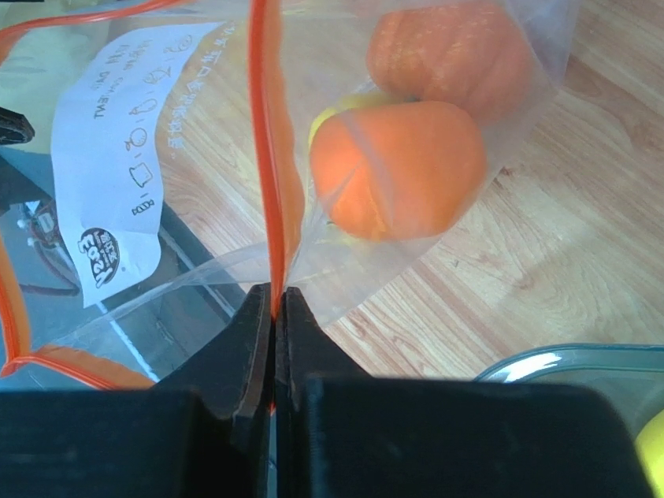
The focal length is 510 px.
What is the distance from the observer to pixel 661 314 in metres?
0.282

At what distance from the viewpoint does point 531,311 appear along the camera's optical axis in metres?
0.313

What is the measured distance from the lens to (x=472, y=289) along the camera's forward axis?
1.076ft

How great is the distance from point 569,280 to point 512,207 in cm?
5.1

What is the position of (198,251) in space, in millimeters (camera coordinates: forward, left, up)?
(443, 119, -2)

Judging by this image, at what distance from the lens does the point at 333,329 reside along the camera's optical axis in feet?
1.269

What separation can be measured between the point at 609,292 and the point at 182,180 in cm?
32.5

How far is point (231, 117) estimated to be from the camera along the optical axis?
1.285 feet

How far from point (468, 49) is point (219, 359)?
8.11 inches

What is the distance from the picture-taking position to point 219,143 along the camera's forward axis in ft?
1.327

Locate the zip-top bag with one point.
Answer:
(120,156)

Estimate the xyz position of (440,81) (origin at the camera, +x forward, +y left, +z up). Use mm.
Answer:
(242, -50, 78)

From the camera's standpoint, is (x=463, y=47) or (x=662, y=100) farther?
(x=662, y=100)

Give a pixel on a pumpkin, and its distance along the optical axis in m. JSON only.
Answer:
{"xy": [450, 54], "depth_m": 0.239}

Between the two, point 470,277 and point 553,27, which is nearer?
point 553,27

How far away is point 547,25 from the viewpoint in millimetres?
275

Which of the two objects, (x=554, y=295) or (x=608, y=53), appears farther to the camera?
(x=554, y=295)

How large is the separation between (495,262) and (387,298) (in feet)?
0.252

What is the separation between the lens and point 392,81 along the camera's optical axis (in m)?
0.252
